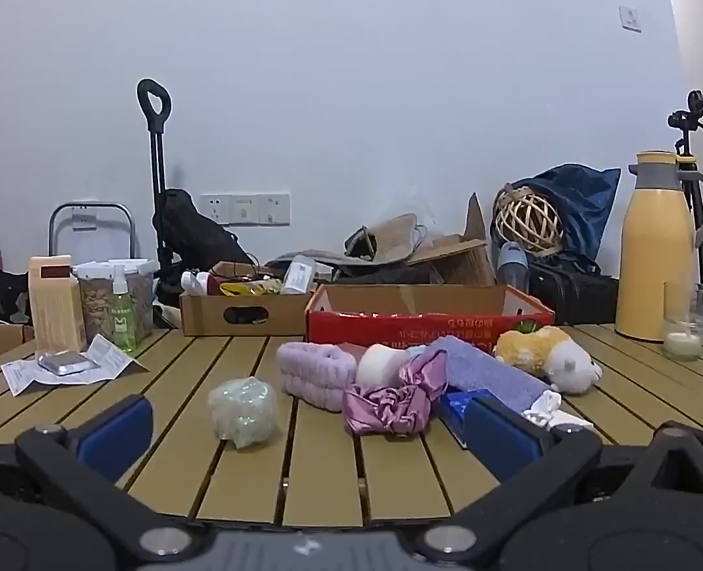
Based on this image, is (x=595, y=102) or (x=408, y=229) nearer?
(x=408, y=229)

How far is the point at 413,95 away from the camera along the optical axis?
131.1cm

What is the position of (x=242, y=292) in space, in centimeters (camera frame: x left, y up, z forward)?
(18.1, -1.1, 79.6)

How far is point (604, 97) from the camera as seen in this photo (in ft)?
4.382

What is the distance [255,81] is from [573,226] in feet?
3.124

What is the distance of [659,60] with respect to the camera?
52.17 inches

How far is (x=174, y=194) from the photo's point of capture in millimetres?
1123

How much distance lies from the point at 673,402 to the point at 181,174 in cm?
128.8

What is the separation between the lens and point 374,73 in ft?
4.249

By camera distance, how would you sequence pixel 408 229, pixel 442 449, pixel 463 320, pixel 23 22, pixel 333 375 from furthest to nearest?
pixel 23 22
pixel 408 229
pixel 463 320
pixel 333 375
pixel 442 449

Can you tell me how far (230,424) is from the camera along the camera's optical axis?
38.3 centimetres

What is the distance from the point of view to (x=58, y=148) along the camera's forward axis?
1.264 meters

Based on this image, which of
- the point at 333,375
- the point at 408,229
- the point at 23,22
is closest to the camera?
the point at 333,375

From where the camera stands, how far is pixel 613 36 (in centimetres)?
130.6

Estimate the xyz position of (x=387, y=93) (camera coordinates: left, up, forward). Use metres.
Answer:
(-0.107, 0.542, 1.306)

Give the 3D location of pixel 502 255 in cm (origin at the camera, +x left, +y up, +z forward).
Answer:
(-33.0, 6.5, 103.4)

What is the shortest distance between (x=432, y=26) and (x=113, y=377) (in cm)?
126.3

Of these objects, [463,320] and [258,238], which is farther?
[258,238]

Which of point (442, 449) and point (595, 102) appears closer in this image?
point (442, 449)

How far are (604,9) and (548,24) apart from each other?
0.846 feet

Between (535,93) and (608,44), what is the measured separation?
36.9cm

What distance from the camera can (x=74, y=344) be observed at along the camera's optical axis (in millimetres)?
635

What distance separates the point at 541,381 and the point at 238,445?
0.363m
